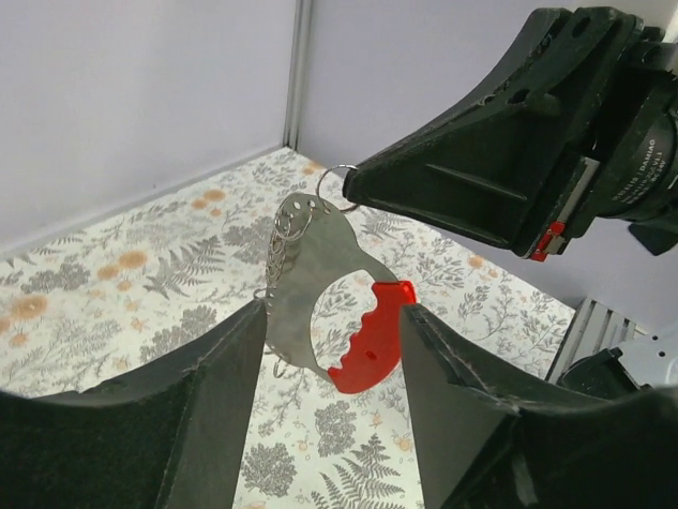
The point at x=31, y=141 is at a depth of 0.58 metres.
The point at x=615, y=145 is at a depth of 0.16 metres.
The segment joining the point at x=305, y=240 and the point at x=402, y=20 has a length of 0.70 metres.
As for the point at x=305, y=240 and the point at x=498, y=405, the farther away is the point at x=305, y=240.
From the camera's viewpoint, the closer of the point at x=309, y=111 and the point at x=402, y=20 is the point at x=402, y=20.
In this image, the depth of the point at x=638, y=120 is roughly 0.16 metres.
